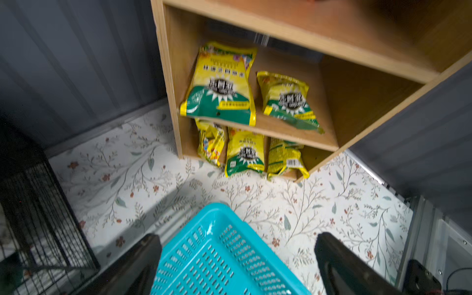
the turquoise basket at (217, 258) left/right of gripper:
left
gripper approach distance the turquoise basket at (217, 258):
13.5 centimeters
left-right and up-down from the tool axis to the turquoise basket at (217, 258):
3.6 centimeters left; 24.1 centimeters down
